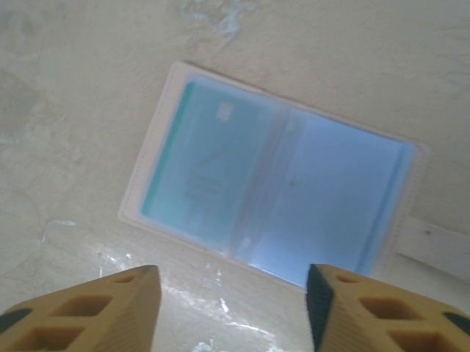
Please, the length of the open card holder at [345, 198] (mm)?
162 mm
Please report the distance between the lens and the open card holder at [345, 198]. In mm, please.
166 mm
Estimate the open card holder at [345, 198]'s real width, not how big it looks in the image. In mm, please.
102 mm
